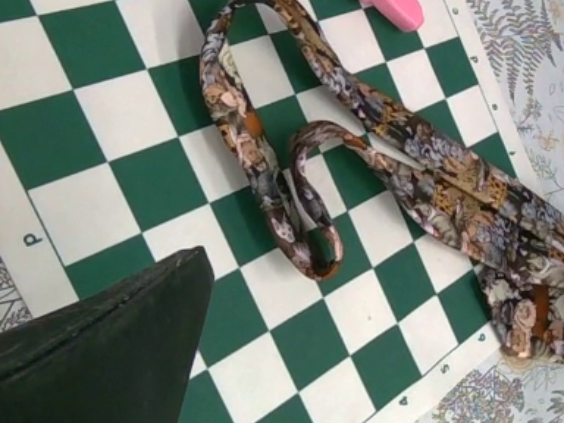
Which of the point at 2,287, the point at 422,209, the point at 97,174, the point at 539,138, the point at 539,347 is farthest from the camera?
the point at 539,138

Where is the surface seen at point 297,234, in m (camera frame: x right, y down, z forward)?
(0.010, 0.012, 0.336)

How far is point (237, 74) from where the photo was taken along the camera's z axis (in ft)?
1.141

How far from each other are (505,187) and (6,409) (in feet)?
1.276

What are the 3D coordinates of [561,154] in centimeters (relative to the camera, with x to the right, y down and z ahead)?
(22.3, -4.5, 47.3)

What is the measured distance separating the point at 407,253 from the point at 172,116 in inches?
6.37

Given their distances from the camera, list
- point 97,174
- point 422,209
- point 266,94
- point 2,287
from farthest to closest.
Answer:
point 422,209 → point 266,94 → point 97,174 → point 2,287

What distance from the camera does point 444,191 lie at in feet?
1.324

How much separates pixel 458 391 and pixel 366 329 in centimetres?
8.3

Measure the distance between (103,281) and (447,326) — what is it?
209 millimetres

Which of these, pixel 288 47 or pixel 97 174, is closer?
pixel 97 174

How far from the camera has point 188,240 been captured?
1.082 feet

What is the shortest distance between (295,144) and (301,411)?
14.4cm

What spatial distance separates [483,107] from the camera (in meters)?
0.437

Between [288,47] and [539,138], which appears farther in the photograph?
[539,138]

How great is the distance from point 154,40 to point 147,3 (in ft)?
0.065

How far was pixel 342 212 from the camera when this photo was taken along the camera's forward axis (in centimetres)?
37.2

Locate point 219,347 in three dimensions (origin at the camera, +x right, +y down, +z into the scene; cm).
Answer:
(-2.9, 6.8, 33.0)

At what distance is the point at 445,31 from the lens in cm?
43.0

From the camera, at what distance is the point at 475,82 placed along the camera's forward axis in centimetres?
43.6

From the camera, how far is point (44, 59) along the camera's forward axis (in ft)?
1.021

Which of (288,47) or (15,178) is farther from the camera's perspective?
(288,47)

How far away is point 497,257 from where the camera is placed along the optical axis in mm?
410
